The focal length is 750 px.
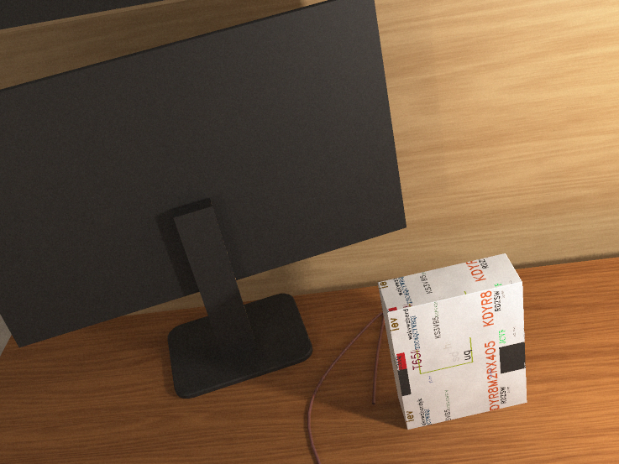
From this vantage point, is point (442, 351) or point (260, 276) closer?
point (442, 351)

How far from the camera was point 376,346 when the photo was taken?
44.87 inches

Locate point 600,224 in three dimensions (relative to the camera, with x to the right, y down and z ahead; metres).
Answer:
(0.505, -0.013, 1.294)

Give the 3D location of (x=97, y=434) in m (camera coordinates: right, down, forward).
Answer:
(-0.312, 0.298, 1.103)

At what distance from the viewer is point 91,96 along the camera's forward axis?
92.9 cm

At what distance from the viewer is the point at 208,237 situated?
1.05 metres

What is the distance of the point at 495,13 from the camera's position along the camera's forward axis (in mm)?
1086

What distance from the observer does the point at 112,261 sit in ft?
3.48

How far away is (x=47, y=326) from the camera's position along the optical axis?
1090mm

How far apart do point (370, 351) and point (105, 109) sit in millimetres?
523

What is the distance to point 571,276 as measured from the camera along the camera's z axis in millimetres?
1185

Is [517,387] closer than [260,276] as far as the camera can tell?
Yes

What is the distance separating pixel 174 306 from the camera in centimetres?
144.7

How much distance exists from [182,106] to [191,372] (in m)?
0.43

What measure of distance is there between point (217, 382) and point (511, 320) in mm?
458

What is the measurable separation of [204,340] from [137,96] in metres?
0.44

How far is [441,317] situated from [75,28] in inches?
27.45

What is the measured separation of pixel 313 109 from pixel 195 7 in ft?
0.84

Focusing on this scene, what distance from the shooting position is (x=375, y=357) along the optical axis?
3.666 feet

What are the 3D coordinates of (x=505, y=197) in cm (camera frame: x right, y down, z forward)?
(33.4, -5.9, 127.0)
